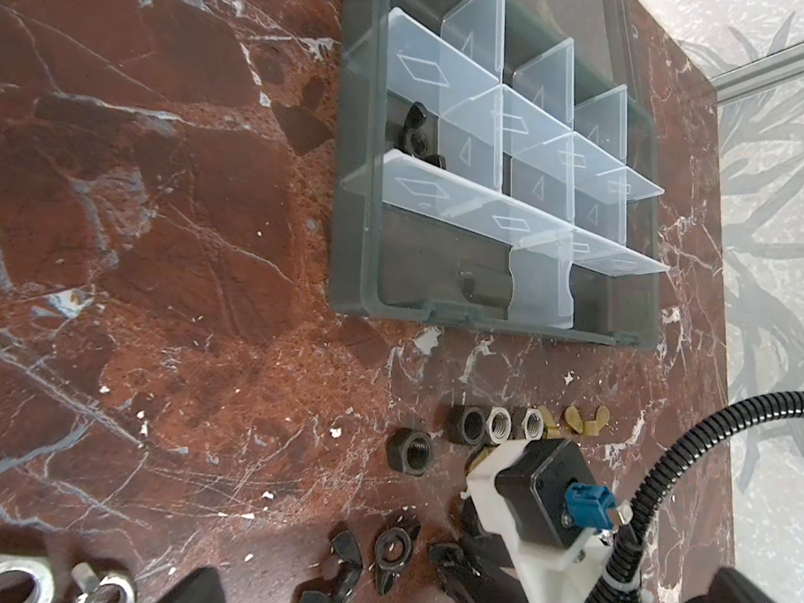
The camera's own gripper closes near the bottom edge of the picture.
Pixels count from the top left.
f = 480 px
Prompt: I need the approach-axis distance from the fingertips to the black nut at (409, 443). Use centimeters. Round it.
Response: 16 centimeters.

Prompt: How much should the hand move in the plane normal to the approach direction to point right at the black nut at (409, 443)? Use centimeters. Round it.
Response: 3 centimeters to the left and 10 centimeters down.

